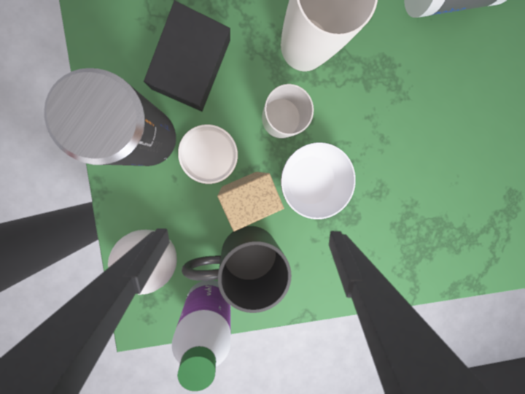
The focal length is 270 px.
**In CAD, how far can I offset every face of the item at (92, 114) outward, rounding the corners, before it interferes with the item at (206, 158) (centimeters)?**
0.6

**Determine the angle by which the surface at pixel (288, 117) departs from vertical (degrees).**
90

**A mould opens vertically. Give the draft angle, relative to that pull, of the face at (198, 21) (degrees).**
90

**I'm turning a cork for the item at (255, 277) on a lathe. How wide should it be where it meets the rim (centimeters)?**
6.5

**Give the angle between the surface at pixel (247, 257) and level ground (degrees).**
0

